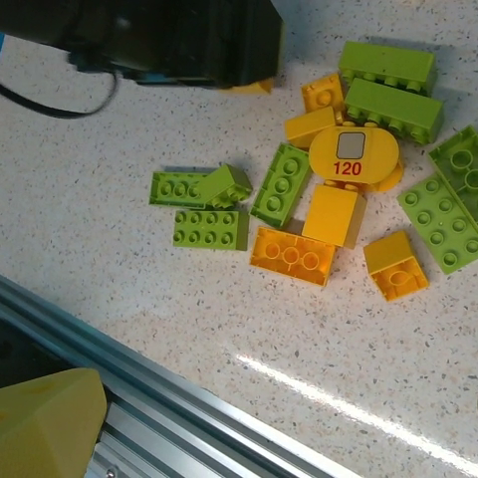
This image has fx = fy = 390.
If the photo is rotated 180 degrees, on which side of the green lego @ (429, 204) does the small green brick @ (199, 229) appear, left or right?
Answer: right
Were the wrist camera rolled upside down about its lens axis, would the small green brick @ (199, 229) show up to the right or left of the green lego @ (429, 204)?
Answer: right
